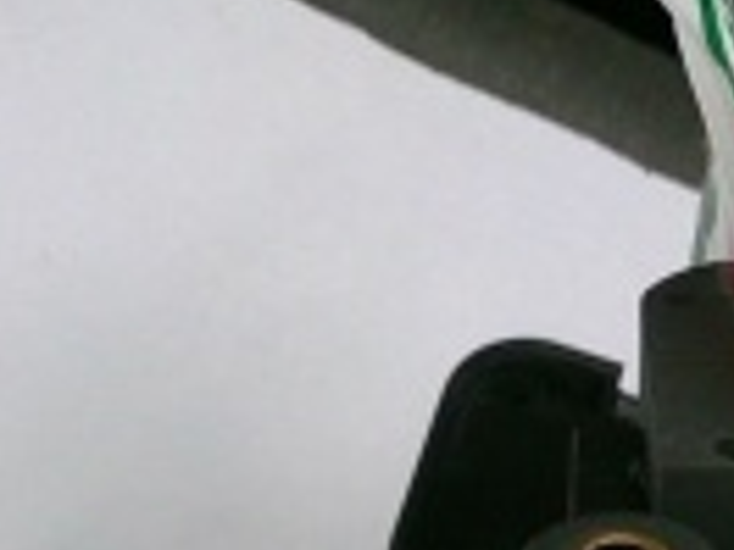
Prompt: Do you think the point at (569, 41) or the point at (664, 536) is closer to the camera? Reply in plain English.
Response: I'd say the point at (664, 536).

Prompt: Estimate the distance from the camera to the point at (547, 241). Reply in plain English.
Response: It's 47.2 centimeters away.

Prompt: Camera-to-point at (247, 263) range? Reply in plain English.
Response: Approximately 44.2 centimeters.

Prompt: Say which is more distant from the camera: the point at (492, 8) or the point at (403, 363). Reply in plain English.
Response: The point at (492, 8) is the more distant one.

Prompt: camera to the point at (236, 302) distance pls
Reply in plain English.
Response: 42.8 centimeters.

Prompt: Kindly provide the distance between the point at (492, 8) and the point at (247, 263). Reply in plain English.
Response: It's about 131.4 centimeters.

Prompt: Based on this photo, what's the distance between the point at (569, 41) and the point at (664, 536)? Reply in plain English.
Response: Roughly 165.1 centimeters.

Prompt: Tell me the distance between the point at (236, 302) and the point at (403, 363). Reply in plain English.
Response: Somewhere around 6.0 centimeters.

